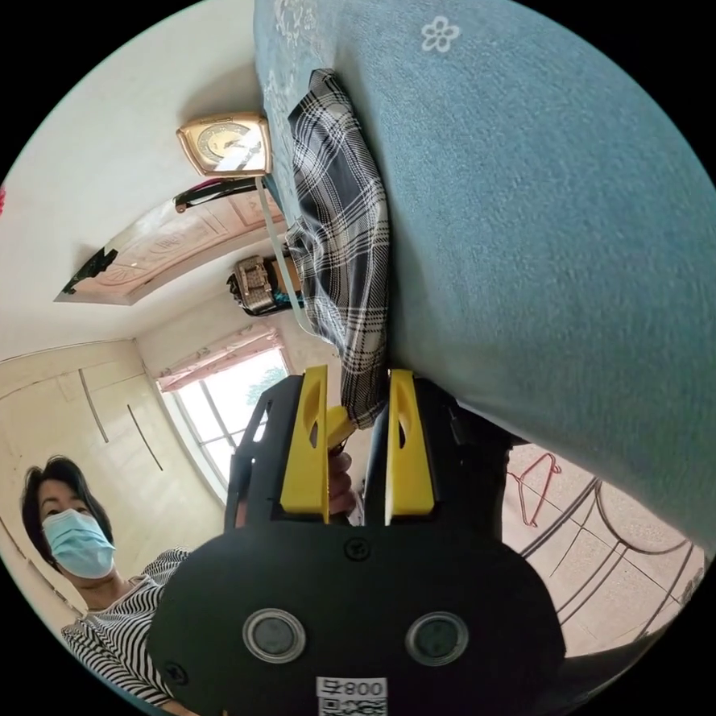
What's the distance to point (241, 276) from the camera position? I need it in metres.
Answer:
2.33 m
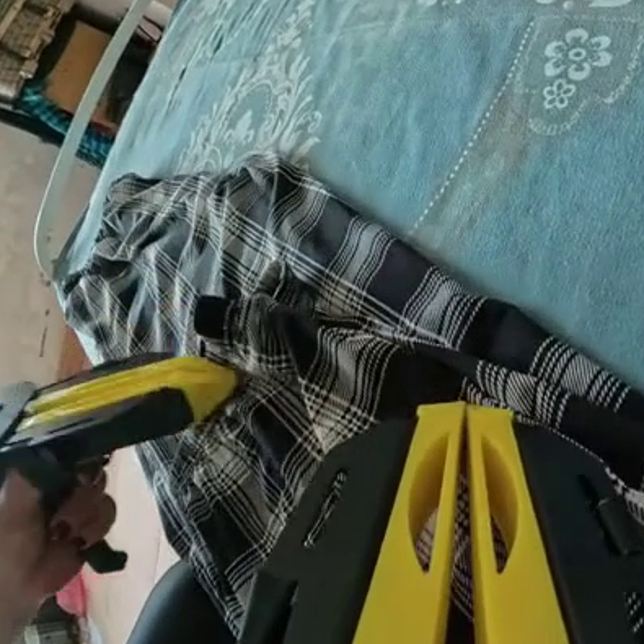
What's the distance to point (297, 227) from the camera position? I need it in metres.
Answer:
0.36 m
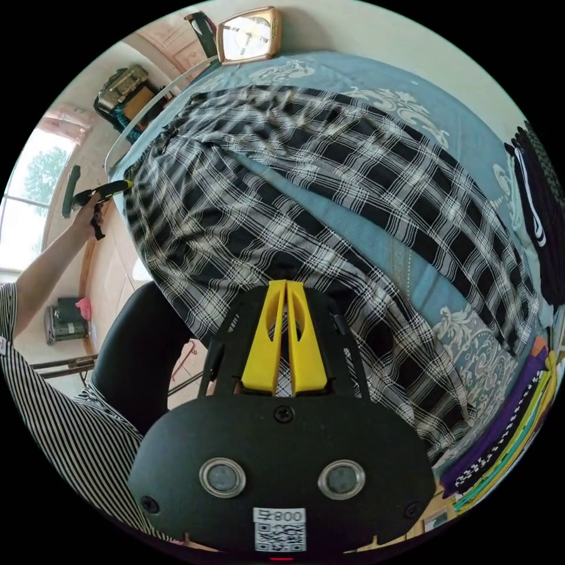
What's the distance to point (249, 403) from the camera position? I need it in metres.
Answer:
0.05 m
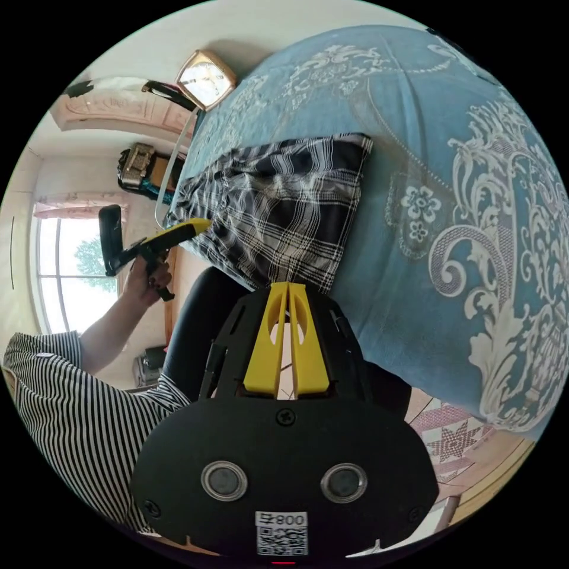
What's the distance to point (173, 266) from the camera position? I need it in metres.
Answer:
3.04 m
